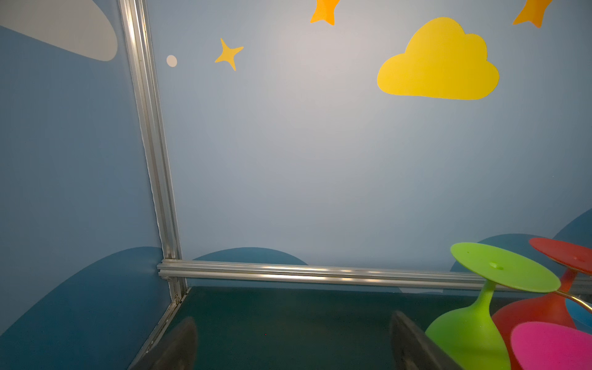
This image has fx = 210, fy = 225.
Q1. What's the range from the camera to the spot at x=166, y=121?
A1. approx. 45.4 centimetres

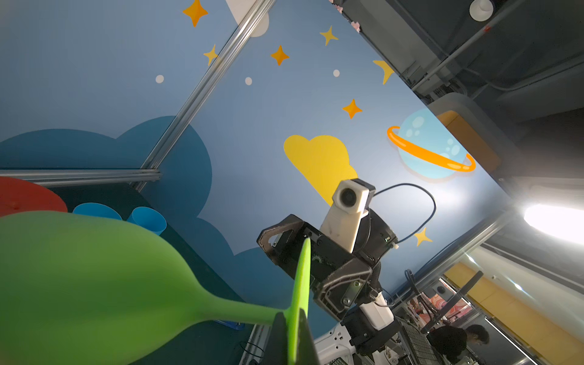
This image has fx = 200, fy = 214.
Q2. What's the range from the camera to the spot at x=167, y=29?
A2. approx. 50.8 centimetres

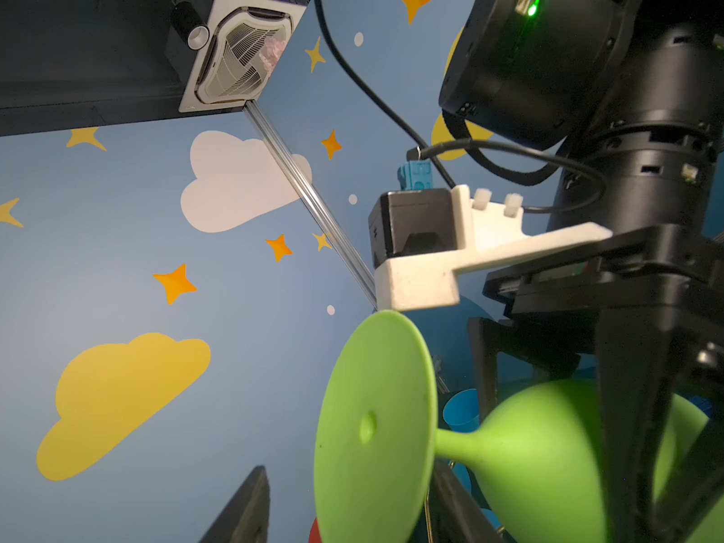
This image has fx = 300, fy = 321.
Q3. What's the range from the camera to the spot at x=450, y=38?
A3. approx. 60.1 centimetres

